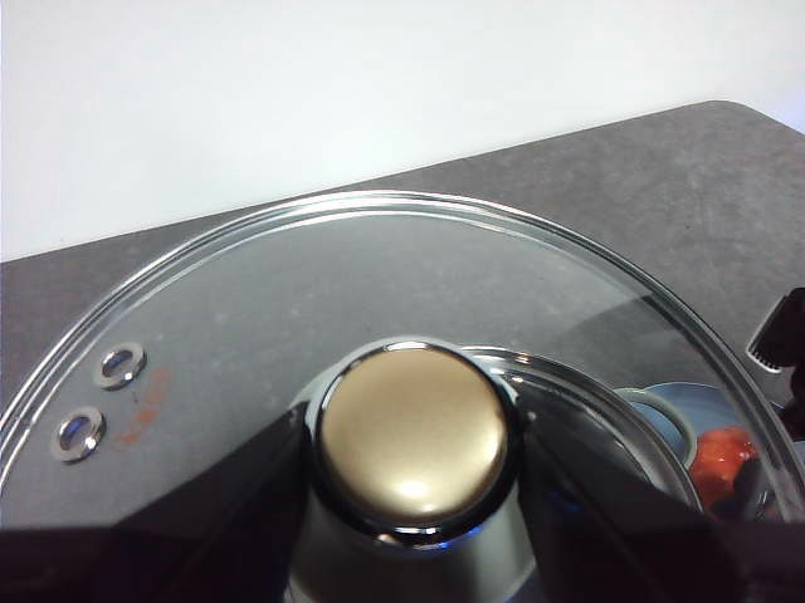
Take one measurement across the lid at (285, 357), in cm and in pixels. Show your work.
Real size ≈ 22.8 cm
Edges: (43, 360), (730, 354)
Size in pixels = √((730 - 43)² + (360 - 354)²) = 687 px
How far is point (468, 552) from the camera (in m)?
0.114
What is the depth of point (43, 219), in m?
0.674
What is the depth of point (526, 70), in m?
0.848
